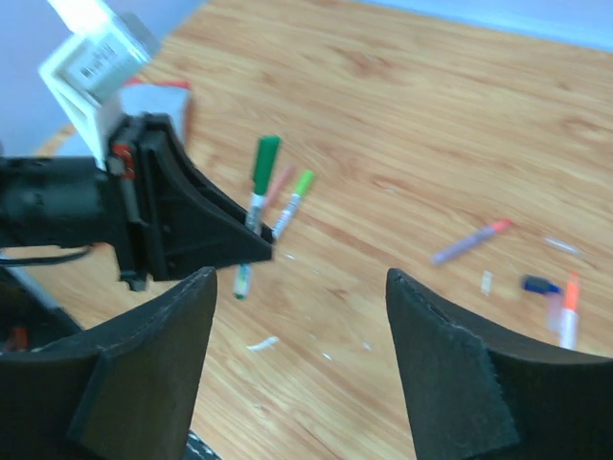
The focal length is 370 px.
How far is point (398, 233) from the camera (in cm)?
44.4
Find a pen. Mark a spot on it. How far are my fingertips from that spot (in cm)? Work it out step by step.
Where the fingertips would meet: pixel (287, 276), depth ≈ 14.9 cm
Pen: pixel (482, 235), depth ≈ 41.5 cm
Forward = object depth - fingertip depth = 41.5 - 14.9 = 26.6 cm
Right of the fingertips ≈ 20.6 cm
Down from the fingertips ≈ -1.1 cm
Straight-line distance = sqrt(forward^2 + right^2 + down^2) = sqrt(26.6^2 + 20.6^2 + (-1.1)^2) = 33.7 cm
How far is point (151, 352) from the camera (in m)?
0.085
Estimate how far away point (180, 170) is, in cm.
24.9
